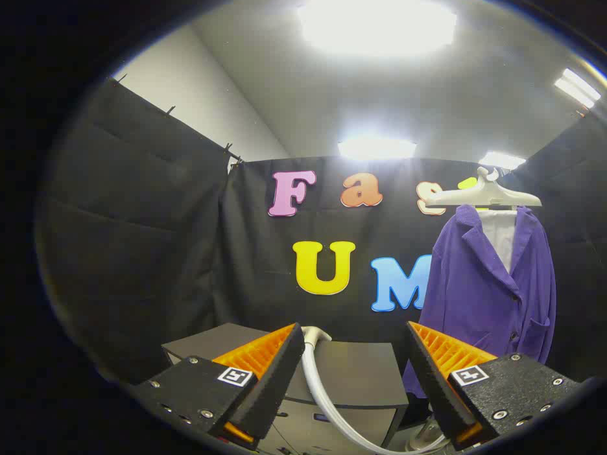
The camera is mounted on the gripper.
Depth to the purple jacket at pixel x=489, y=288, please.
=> 0.324 m
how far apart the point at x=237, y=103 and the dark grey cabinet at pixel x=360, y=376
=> 2.047 m
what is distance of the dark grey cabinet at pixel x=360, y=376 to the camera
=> 0.303 m
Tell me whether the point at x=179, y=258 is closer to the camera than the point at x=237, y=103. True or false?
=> True
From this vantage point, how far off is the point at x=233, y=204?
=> 1.114 m
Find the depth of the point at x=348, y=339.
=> 0.871 m
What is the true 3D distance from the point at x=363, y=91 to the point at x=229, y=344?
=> 2.189 m
